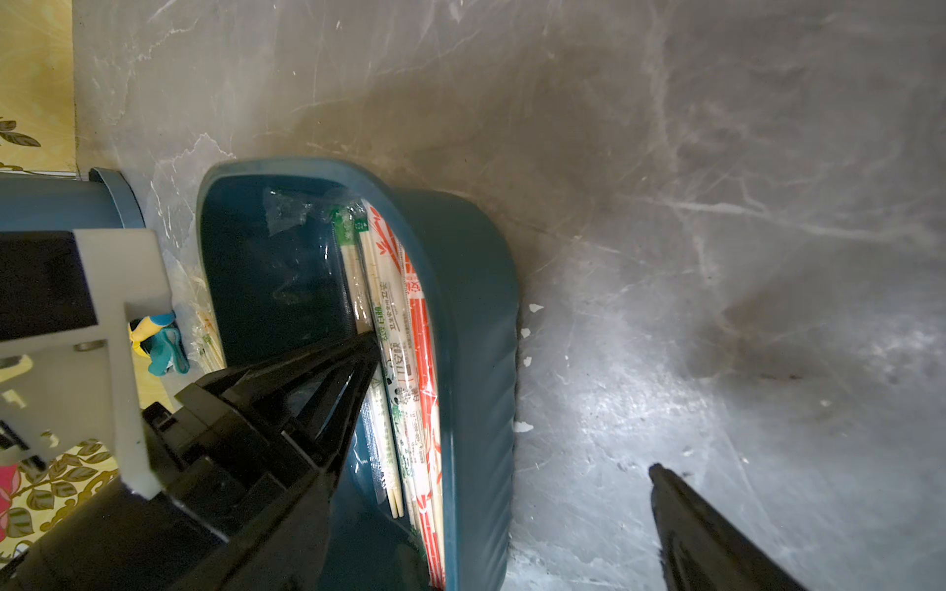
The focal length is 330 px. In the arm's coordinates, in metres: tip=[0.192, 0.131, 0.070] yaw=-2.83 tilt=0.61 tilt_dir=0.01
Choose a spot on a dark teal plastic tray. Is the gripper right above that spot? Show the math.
Dark teal plastic tray: at (300, 318)
Going straight down, the gripper lands at: (564, 380)
Offset right in the picture ≈ -0.156 m
Offset up in the picture ≈ 0.004 m
Picture right, in the arm's axes = (cos(yaw), sin(yaw)) = (cos(-2.83), sin(-2.83)) = (-0.952, -0.307)
Picture up, in the arm's axes = (-sin(yaw), cos(yaw)) = (0.307, -0.952)
Move = offset right · picture right + offset up · picture up = -0.156 · (-0.952, -0.307) + 0.004 · (0.307, -0.952) = (0.150, 0.044) m
Target = tip + move = (0.192, 0.131) + (0.150, 0.044) = (0.342, 0.175) m
Distance to move = √(0.150² + 0.044²) = 0.156 m
Lined up (within 0.02 m)? 0.156 ≥ 0.02, so no
